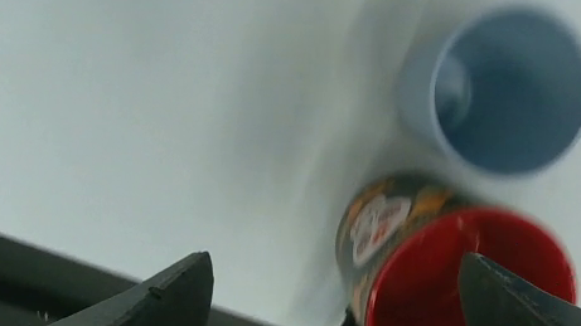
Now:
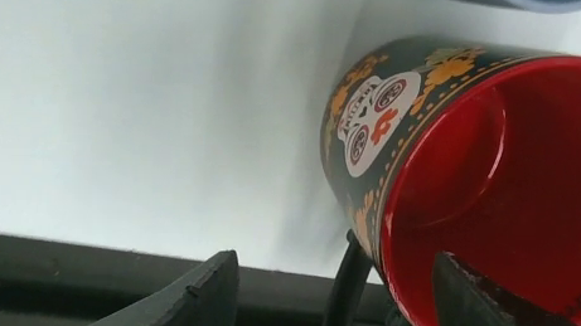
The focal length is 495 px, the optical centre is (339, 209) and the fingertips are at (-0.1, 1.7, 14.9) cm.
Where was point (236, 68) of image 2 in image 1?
[285, 176]
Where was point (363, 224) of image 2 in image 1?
[358, 300]
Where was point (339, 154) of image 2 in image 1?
[349, 247]
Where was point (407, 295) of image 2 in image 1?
out of view
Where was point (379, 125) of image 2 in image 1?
[379, 232]
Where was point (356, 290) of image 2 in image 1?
out of view
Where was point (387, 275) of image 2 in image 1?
out of view
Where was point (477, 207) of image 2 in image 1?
[447, 308]
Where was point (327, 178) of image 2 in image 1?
[337, 264]
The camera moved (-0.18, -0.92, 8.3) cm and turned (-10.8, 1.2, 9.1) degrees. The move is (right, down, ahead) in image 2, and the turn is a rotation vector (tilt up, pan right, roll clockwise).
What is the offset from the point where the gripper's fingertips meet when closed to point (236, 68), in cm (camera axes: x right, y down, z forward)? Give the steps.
In image 1: (285, 176)
Lens distortion: small
Corrected for the turn = (285, 176) rotated by (10.8, -1.2, -9.1) degrees = (260, 90)
Disparity in x = 260 - 236 = 24 px
Pixels from centre = 260 - 339 = -79 px
Depth = (focal length * move right - pixels from centre * move ahead) / disparity = (495 * (-0.18) - (-79) * 8.3) / 24 = (-89.1 - (-655.7)) / 24 = 566.6 / 24 = 23.6 cm
Right of the camera = (x - centre x) * depth / focal length = (236 - 339) * 23.6 / 495 = -4.9 cm
Down from the camera = (y - centre y) * depth / focal length = (68 - 209) * 23.6 / 495 = -6.7 cm
From the fingertips = (right, down, depth) - fingertips = (-4.9, -6.7, 23.6) - (-0.1, 1.7, 14.9) = (-4.8, -8.4, 8.7) cm
Between the fingers? no
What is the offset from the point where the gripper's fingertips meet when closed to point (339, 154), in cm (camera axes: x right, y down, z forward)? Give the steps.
In image 1: (349, 247)
Lens distortion: small
Corrected for the turn = (349, 247) rotated by (10.8, -1.2, -9.1) degrees = (337, 153)
Disparity in x = 337 - 339 = -2 px, too small to triangulate
Depth ~ 19.8 cm
Right of the camera = (x - centre x) * depth / focal length = (339 - 339) * 19.8 / 495 = 0.0 cm
Down from the camera = (y - centre y) * depth / focal length = (154 - 209) * 19.8 / 495 = -2.2 cm
From the fingertips = (right, down, depth) - fingertips = (0.0, -2.2, 19.8) - (-0.1, 1.7, 14.9) = (0.1, -3.9, 4.9) cm
Between the fingers? no
